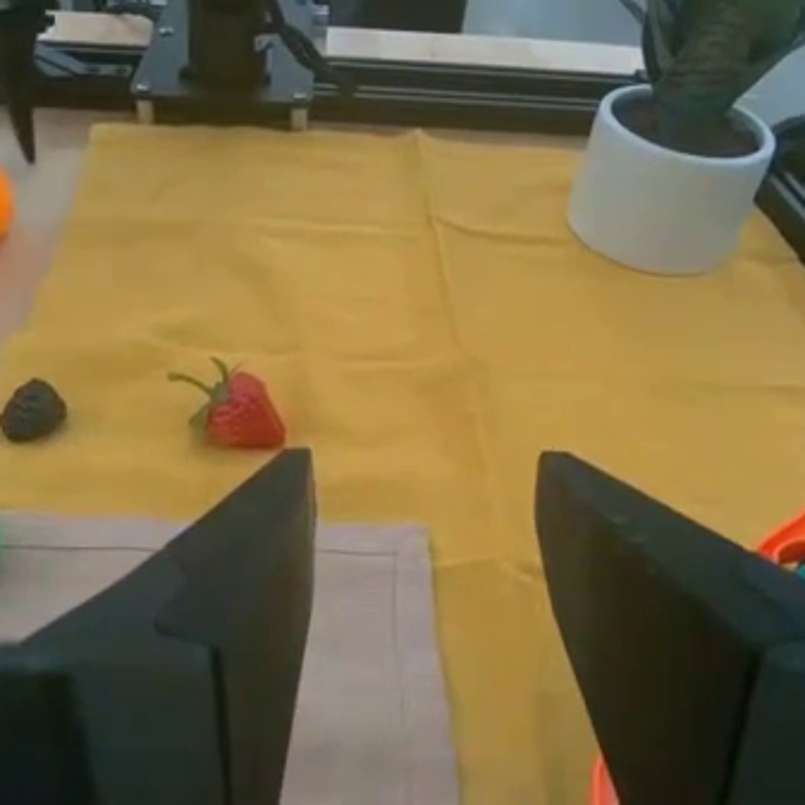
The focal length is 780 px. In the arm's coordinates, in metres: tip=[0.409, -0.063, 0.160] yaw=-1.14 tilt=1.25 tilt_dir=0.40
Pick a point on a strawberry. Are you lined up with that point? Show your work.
Strawberry: at (242, 412)
Where the gripper would land if it went straight down: below the image
Gap right in the image ~ -0.037 m
Gap up in the image ~ 0.166 m
Image right, in the arm's axes = (cos(yaw), sin(yaw)) = (cos(-1.14), sin(-1.14)) = (0.418, -0.909)
Image up, in the arm's axes = (-sin(yaw), cos(yaw)) = (0.909, 0.418)
Move = gap right * image right + gap up * image up = -0.037 * (0.418, -0.909) + 0.166 * (0.909, 0.418) = (0.135, 0.103) m
New position = tip + move = (0.409, -0.063) + (0.135, 0.103) = (0.544, 0.040) m
Length of the move = sqrt(0.135**2 + 0.103**2) = 0.170 m
Lined up (within 0.02 m)? 0.170 >= 0.02, so no
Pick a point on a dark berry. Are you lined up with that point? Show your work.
Dark berry: at (34, 412)
Where the gripper would land if it went straight down: below the image
Gap right in the image ~ -0.123 m
Gap up in the image ~ 0.168 m
Image right, in the arm's axes = (cos(yaw), sin(yaw)) = (cos(-1.14), sin(-1.14)) = (0.418, -0.909)
Image up, in the arm's axes = (-sin(yaw), cos(yaw)) = (0.909, 0.418)
Move = gap right * image right + gap up * image up = -0.123 * (0.418, -0.909) + 0.168 * (0.909, 0.418) = (0.101, 0.182) m
New position = tip + move = (0.409, -0.063) + (0.101, 0.182) = (0.510, 0.119) m
Length of the move = sqrt(0.101**2 + 0.182**2) = 0.208 m
Lined up (within 0.02 m)? 0.208 >= 0.02, so no
